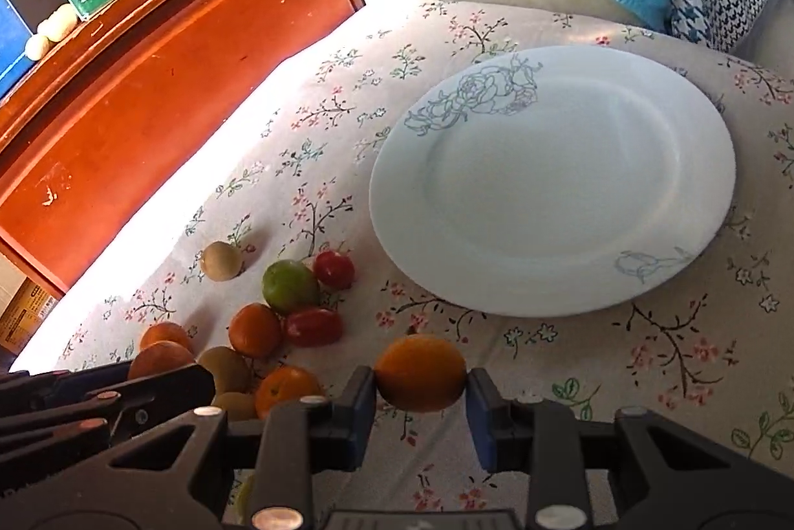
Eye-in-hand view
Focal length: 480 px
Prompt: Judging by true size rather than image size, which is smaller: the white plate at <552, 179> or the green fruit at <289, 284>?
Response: the green fruit

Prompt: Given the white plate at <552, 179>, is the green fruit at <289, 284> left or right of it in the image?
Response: left

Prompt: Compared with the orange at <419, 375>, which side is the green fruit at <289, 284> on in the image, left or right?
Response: left

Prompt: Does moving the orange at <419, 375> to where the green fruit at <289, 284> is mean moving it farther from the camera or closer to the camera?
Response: farther

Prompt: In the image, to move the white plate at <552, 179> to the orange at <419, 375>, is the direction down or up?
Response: down

